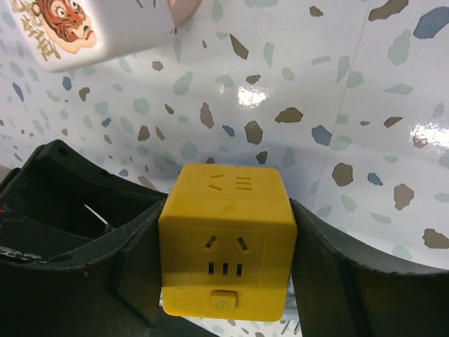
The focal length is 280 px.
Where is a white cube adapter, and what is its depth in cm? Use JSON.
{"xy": [69, 34], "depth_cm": 12.5}
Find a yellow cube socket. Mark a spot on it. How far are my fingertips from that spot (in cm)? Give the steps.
Where the fingertips would meet: pixel (227, 206), depth ≈ 14.9 cm
Yellow cube socket: pixel (228, 229), depth ≈ 11.4 cm
Ahead = object depth - fingertip depth = 11.4 - 14.9 = -3.5 cm
Right of the fingertips ≈ 0.1 cm
Down from the fingertips ≈ 0.6 cm
Distance = sqrt(ahead^2 + right^2 + down^2) = sqrt((-3.5)^2 + 0.1^2 + 0.6^2) = 3.6 cm
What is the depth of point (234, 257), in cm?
11.8
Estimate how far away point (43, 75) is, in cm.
27.9
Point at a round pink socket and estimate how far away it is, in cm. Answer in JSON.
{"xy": [186, 12], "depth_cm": 17.3}
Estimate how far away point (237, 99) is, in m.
0.20
